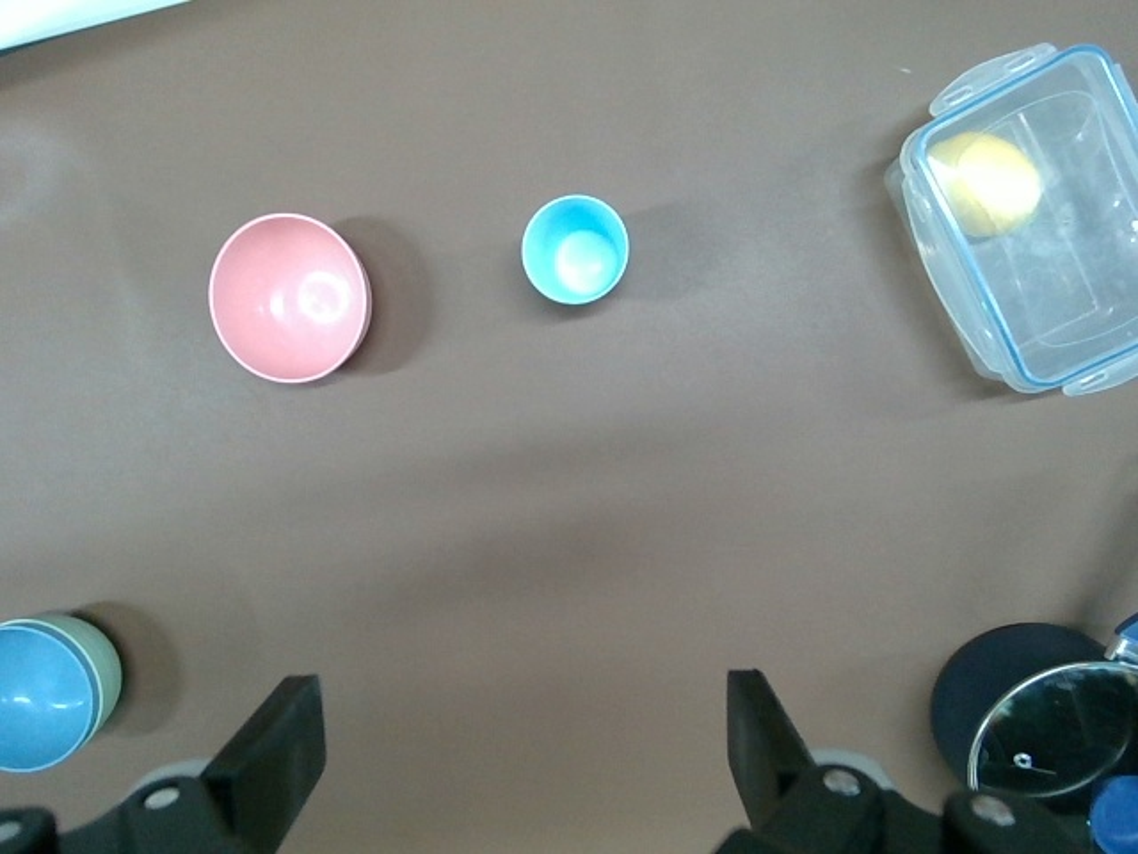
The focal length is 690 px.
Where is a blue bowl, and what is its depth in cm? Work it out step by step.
Position in the image: (36, 698)
Edges: (49, 636), (49, 765)
Span in the image = 765 - 636 = 129 px
Actual span ≈ 11.5 cm
Depth = focal length × actual span / span in the image = 690 × 11.5 / 129 = 61.5 cm
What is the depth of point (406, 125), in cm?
57.4
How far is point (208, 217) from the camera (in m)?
0.605
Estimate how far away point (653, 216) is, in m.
0.559
